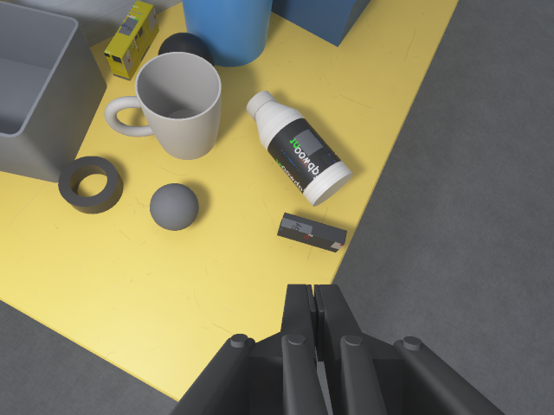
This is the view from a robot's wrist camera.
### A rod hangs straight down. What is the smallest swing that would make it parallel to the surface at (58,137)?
about 0 deg

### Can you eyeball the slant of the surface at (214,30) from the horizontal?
about 89 deg

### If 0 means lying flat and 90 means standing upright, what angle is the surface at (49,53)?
about 90 deg

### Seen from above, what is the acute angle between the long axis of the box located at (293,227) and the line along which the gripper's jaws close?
about 14 deg

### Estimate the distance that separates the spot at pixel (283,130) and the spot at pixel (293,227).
about 9 cm

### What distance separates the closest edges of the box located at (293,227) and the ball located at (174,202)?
about 8 cm

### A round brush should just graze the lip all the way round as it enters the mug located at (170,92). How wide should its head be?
about 7 cm

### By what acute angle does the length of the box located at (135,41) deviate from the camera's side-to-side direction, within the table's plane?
about 73 deg

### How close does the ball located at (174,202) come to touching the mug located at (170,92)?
about 3 cm

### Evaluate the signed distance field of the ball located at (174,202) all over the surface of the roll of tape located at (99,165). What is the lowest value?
about 4 cm

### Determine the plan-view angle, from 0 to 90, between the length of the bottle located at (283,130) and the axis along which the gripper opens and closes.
about 51 deg

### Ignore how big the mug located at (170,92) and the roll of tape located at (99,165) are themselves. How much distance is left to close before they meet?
about 3 cm

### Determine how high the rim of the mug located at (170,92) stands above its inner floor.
about 7 cm

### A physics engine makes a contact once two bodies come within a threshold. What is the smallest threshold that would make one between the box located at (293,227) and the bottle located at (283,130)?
about 2 cm

